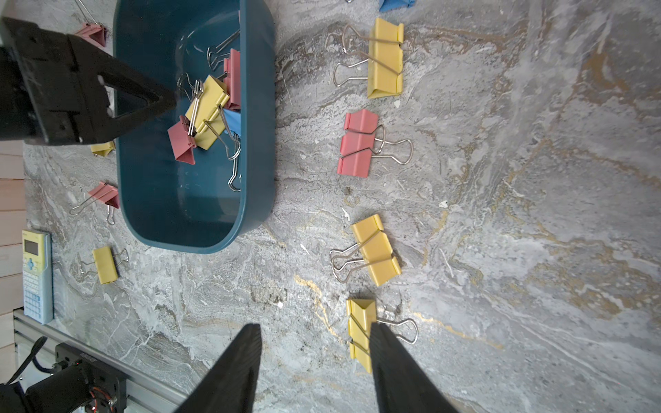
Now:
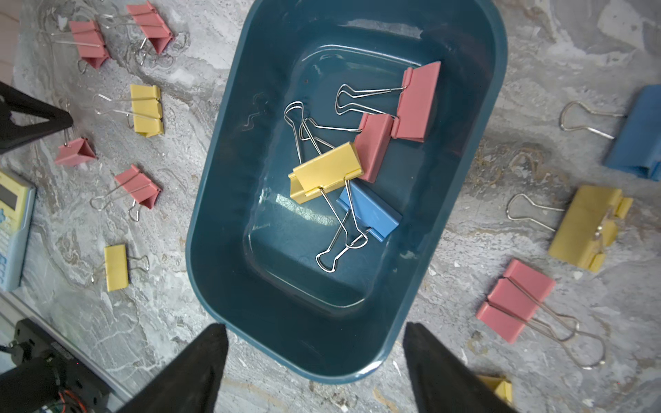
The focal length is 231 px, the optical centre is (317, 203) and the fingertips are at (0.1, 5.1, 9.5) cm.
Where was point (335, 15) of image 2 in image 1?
[180, 3]
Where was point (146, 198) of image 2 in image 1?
[110, 198]
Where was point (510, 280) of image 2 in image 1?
[349, 130]
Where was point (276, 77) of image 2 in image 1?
[167, 68]
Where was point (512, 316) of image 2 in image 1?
[360, 158]
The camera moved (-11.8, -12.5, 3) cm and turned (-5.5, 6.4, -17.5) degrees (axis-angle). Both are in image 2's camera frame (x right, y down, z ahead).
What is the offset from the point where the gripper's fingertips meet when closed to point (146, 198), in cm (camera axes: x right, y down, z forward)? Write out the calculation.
Same point in image 1: (110, 198)
Lens distortion: small
Without the rotation = (110, 198) rotated by (5.5, -6.4, 17.5) degrees = (70, 99)
Parallax in y = 99 - 198 = -99 px
Pixels from centre = 99 - 203 = -104 px
Depth = (focal length * move down - pixels from centre * move ahead) / parallax = (231 * (-12.5) - (-104) * 3) / (-99) = (-2887.5 - (-312)) / (-99) = -2575.5 / (-99) = 26.0 cm
Right of the camera = (x - centre x) * depth / focal length = (146 - 317) * 26.0 / 231 = -19.2 cm
Down from the camera = (y - centre y) * depth / focal length = (198 - 203) * 26.0 / 231 = -0.6 cm
From the fingertips = (right, down, depth) - fingertips = (-19.2, -0.6, 26.0) - (0.1, 5.1, 9.5) = (-19.3, -5.7, 16.5) cm
If I closed now, would that point be between the fingertips? no
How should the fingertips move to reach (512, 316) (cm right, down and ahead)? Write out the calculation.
Same point in image 1: (360, 158)
Lens distortion: small
Without the rotation = (360, 158) rotated by (5.5, -6.4, 17.5) degrees = (350, 147)
Parallax in y = 147 - 316 = -169 px
Pixels from centre = 147 - 203 = -56 px
Depth = (focal length * move down - pixels from centre * move ahead) / parallax = (231 * (-12.5) - (-56) * 3) / (-169) = (-2887.5 - (-168)) / (-169) = -2719.5 / (-169) = 16.1 cm
Right of the camera: about 13.7 cm
Down from the camera: about 7.4 cm
From the fingertips = (right, down, depth) - fingertips = (13.7, 7.4, 16.1) - (0.1, 5.1, 9.5) = (13.6, 2.3, 6.6) cm
If I closed now, would that point be between the fingertips? no
